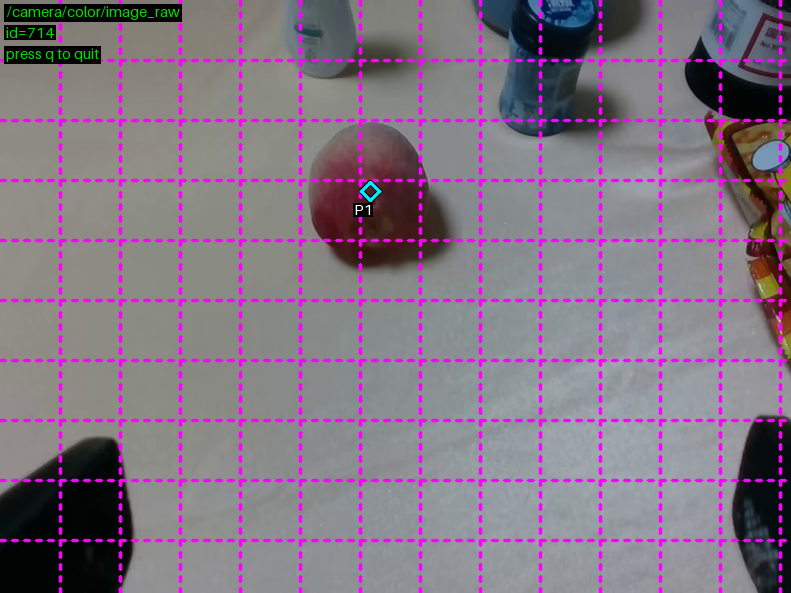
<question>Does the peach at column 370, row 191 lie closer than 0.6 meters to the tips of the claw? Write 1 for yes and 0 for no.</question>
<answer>1</answer>
